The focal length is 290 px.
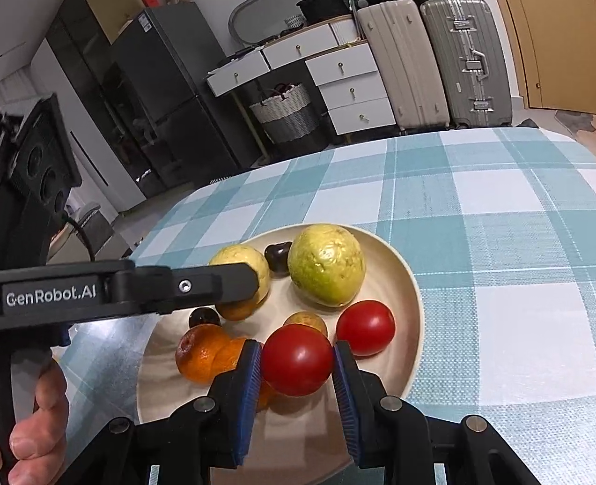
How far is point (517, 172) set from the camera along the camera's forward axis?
0.731 ft

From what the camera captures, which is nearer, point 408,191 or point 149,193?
point 408,191

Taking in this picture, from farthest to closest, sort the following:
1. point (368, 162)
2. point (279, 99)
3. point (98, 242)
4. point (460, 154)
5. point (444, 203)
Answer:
point (279, 99) → point (98, 242) → point (368, 162) → point (460, 154) → point (444, 203)

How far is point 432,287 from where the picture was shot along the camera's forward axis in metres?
0.171

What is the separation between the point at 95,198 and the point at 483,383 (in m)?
3.754

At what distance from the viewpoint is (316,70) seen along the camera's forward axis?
1.587 m

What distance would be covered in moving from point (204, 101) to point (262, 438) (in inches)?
80.96

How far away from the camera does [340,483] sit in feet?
0.331

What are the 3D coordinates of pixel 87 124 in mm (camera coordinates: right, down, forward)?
(-2234, -1368, 2296)

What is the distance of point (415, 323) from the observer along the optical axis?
0.439ft

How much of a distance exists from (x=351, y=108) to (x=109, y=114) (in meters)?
2.279

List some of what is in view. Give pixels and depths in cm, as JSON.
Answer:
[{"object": "shiny round tomato", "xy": [296, 360], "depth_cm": 10.7}]

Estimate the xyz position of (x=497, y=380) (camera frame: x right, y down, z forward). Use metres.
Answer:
(0.103, 0.066, 0.108)

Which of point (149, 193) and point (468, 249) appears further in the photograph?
point (149, 193)

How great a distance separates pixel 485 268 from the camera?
0.536ft

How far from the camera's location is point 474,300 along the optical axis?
150 millimetres

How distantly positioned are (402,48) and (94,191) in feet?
11.182

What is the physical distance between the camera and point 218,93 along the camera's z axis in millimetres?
1723
